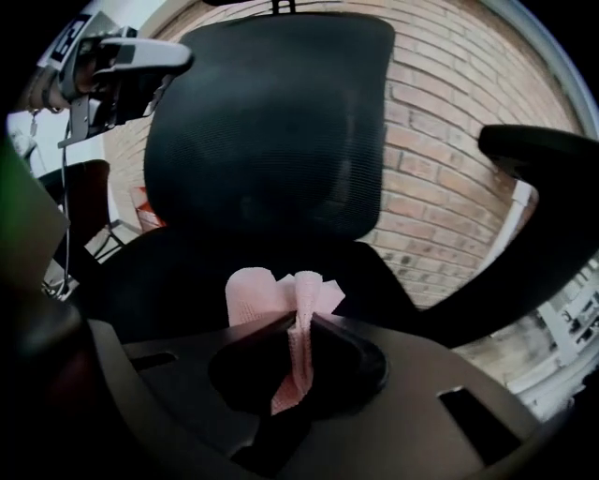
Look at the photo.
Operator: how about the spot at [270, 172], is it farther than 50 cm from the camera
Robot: no
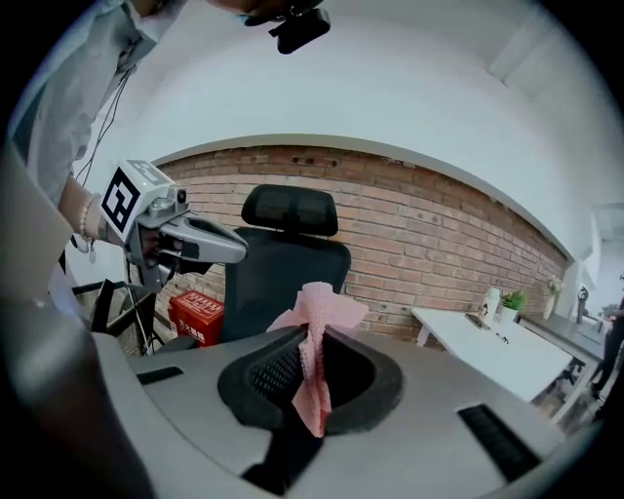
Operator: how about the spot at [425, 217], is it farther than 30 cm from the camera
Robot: yes
